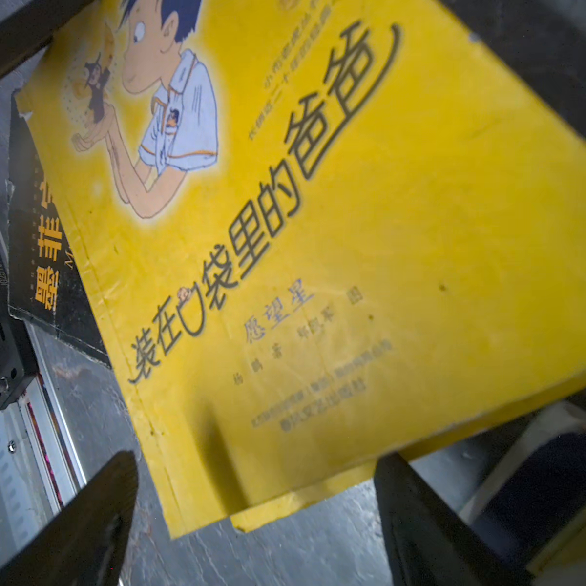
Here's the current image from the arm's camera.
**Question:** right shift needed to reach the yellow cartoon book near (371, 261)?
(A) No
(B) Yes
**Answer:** B

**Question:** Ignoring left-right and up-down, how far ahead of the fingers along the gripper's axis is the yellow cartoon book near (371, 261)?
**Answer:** 0.010 meters.

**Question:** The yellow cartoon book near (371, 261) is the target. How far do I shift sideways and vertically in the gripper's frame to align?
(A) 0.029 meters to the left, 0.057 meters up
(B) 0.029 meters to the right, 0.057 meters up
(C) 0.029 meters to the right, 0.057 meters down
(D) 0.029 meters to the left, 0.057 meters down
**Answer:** B

